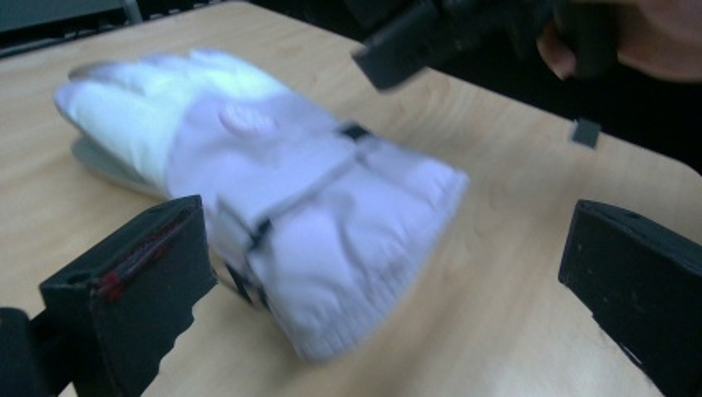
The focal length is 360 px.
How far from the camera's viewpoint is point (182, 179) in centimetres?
17.9

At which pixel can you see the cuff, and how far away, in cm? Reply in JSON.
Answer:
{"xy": [348, 273], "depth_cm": 14.2}

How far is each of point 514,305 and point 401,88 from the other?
0.813 feet

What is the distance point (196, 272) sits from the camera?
8.0 centimetres

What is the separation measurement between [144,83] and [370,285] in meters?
0.174

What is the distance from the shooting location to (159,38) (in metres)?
0.425

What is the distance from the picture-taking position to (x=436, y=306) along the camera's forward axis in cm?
20.1

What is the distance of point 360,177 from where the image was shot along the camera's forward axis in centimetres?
16.7

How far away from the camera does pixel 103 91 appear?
21.0 cm

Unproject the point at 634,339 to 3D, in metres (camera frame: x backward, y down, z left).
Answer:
(-0.071, 0.028, -0.056)

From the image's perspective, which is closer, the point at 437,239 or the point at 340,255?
the point at 340,255

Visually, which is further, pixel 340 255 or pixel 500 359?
pixel 500 359

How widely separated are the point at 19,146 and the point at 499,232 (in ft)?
1.184

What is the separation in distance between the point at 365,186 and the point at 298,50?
1.047ft

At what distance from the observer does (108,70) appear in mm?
228

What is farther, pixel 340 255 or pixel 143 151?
pixel 143 151

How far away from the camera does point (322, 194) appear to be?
0.525 ft

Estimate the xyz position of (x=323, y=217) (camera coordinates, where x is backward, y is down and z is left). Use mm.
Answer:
(-153, 8, 12)
